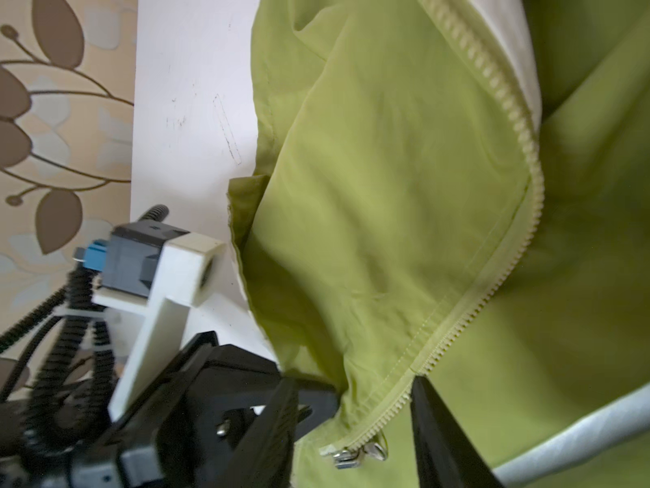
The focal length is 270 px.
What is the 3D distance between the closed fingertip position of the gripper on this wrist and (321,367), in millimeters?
65

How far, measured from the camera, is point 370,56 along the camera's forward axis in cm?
11.0

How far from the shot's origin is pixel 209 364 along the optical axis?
0.174m

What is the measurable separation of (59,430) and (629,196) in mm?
259

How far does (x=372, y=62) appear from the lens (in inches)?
4.32

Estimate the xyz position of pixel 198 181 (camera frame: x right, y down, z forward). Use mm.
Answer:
(-155, -74, 358)

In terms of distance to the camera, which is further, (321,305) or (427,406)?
(321,305)

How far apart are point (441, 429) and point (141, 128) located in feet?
1.897

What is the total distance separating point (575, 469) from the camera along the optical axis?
0.112 metres

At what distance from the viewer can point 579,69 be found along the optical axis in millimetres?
83

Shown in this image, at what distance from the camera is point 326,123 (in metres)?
0.130

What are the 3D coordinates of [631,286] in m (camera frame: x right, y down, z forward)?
(0.115, 0.015, 0.090)

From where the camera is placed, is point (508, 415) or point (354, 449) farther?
point (354, 449)

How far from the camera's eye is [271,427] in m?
0.081

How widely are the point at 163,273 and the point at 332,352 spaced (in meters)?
0.099

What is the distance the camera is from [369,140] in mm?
119

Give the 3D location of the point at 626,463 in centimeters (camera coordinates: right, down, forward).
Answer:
(12.0, 8.2, 9.7)

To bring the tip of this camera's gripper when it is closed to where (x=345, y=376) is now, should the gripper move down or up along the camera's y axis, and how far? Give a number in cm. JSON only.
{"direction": "down", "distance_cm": 2.3}

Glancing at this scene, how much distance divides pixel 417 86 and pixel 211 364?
178 mm

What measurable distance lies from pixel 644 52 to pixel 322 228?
0.130m

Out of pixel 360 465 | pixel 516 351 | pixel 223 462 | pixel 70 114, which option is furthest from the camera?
pixel 70 114

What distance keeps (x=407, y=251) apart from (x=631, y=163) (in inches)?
3.33

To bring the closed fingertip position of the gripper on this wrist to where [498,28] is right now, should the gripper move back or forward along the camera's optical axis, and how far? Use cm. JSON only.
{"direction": "back", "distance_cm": 2.4}

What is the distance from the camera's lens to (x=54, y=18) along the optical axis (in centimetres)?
47.4

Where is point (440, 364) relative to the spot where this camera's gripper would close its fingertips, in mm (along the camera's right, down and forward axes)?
(50, 9, 40)

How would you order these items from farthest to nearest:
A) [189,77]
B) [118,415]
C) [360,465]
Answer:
1. [189,77]
2. [360,465]
3. [118,415]

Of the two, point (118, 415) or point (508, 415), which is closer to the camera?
point (508, 415)
